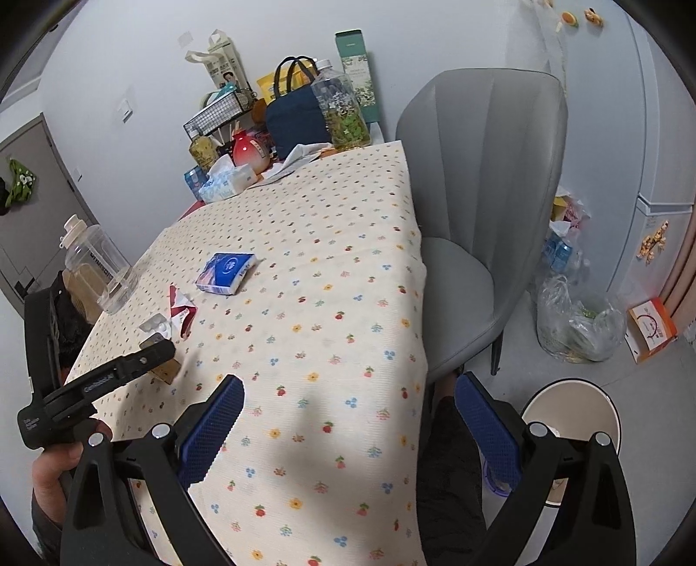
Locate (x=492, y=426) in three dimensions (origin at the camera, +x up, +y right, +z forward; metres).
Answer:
(-0.043, 0.049, 0.073)

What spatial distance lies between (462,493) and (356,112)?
28.34 inches

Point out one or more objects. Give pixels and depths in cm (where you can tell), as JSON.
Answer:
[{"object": "grey chair", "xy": [479, 196], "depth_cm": 53.0}, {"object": "plastic trash bag", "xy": [579, 322]}, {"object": "box", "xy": [168, 373], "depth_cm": 21.6}, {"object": "round bin", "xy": [579, 405]}]

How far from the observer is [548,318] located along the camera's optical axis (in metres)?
0.724

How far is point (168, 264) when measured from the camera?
441 mm

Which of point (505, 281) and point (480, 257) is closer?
point (505, 281)

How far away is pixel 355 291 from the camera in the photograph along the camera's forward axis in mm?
224

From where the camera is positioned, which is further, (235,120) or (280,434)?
(235,120)

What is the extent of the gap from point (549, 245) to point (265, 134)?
109.6 centimetres

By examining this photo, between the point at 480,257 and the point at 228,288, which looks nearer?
the point at 228,288

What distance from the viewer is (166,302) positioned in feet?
1.082

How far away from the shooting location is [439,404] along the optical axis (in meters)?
0.692

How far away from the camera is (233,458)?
0.492 ft

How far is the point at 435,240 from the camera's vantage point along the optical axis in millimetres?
701

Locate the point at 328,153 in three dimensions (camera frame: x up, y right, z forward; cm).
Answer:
(36.0, -4.9, 59.1)

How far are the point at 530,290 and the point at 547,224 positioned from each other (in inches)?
31.43

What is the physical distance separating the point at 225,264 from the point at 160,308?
15.2cm

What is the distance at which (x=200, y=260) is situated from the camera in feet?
1.270
